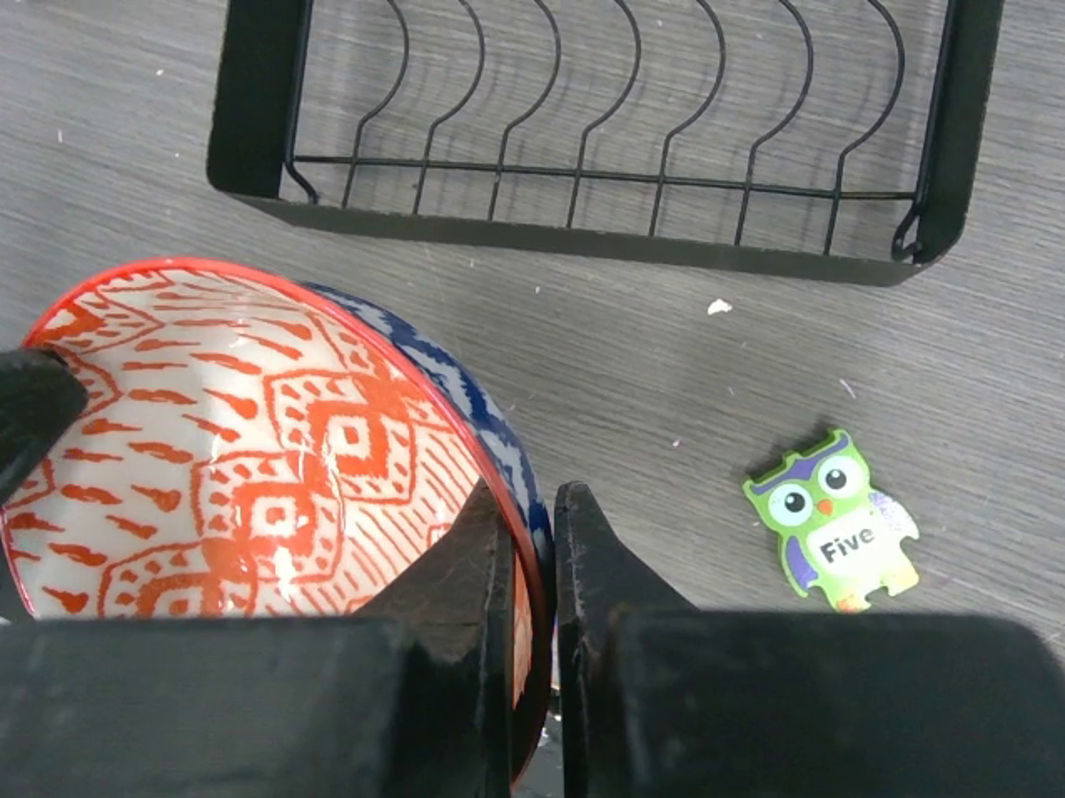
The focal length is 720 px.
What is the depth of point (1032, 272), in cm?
29.3
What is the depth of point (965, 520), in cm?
30.0
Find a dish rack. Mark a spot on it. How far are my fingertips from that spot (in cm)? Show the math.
Where the fingertips would meet: pixel (539, 497), depth ≈ 14.9 cm
Dish rack: pixel (747, 141), depth ≈ 31.5 cm
Ahead = object depth - fingertip depth = 31.5 - 14.9 = 16.6 cm
Right of the fingertips ≈ 8.8 cm
Down from the fingertips ≈ -13.6 cm
Distance = sqrt(ahead^2 + right^2 + down^2) = sqrt(16.6^2 + 8.8^2 + (-13.6)^2) = 23.2 cm
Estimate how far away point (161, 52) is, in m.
0.377
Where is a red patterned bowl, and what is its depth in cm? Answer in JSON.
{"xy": [264, 466], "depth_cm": 17.1}
